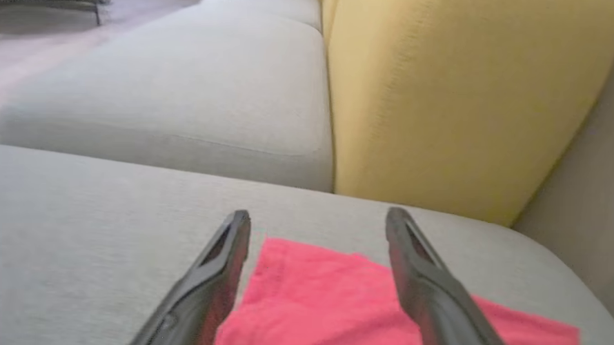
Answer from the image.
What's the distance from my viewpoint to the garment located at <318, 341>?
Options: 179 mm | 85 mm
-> 179 mm
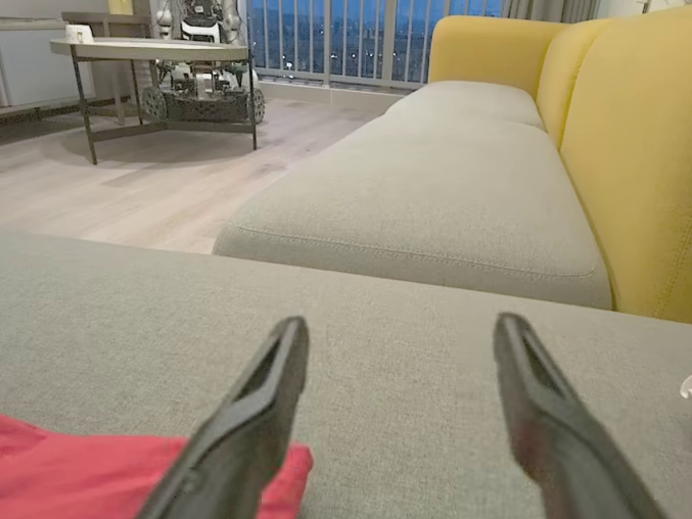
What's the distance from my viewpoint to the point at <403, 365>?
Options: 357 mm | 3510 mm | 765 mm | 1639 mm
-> 357 mm
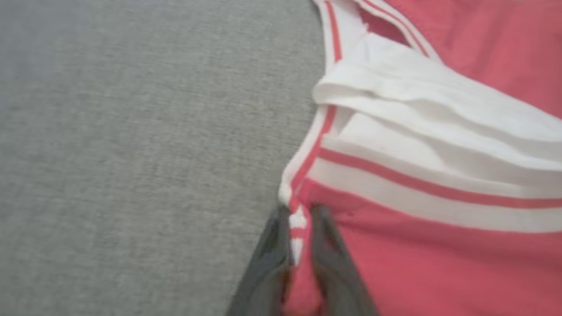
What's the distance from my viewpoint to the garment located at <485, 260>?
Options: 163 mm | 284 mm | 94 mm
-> 94 mm
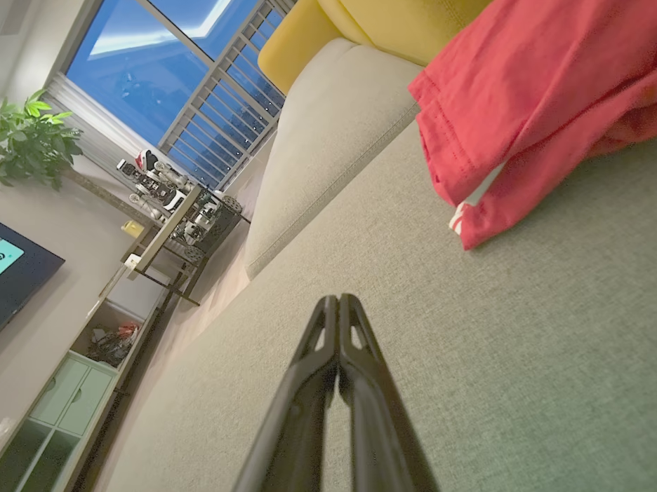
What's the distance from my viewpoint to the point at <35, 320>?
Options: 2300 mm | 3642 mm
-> 2300 mm
